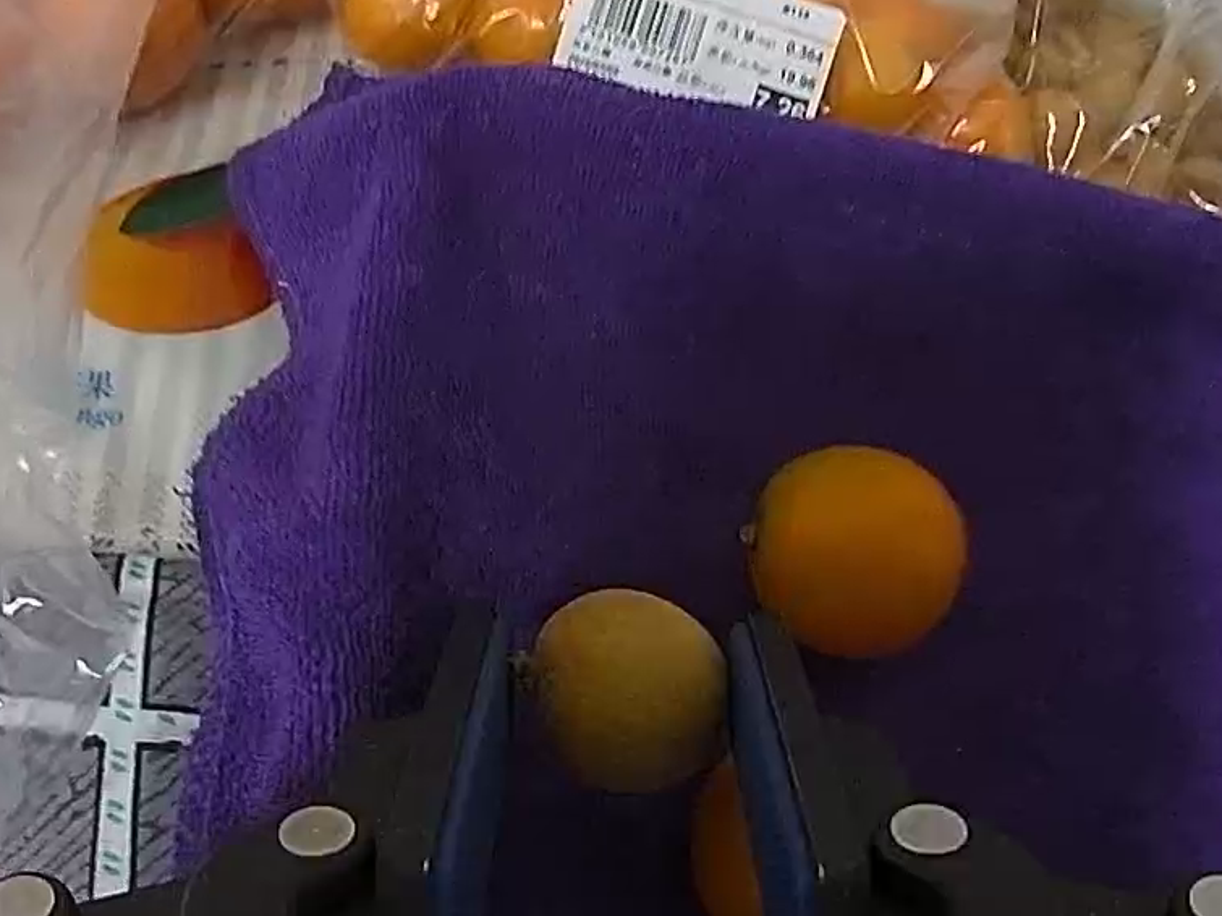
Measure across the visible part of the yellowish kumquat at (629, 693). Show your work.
True size ≈ 2.5 cm
Edges: (629, 589), (629, 793)
Apparent size = 793 - 589 = 204 px
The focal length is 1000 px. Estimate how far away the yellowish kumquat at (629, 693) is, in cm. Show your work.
Depth = focal length * true size / apparent size = 1000 * 2.5 / 204 = 12.3 cm
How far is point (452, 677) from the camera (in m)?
0.102
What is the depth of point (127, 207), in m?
0.182
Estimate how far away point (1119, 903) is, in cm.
7.0
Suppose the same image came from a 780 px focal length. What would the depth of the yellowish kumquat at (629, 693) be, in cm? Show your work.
Depth = focal length * true size / apparent size = 780 * 2.5 / 204 = 9.6 cm
